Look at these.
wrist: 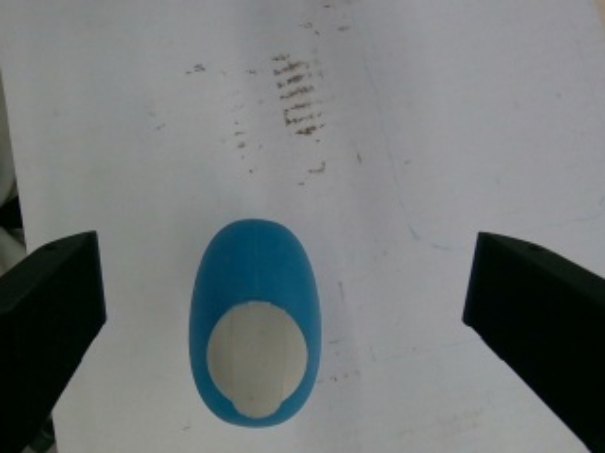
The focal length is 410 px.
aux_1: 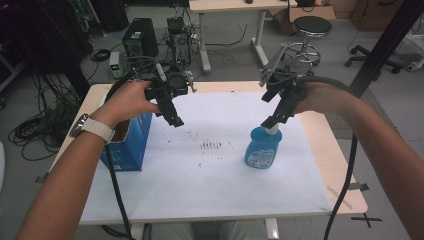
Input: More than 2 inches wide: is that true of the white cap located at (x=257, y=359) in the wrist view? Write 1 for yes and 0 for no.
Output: 0
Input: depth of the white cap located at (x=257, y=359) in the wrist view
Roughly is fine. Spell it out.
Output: five inches
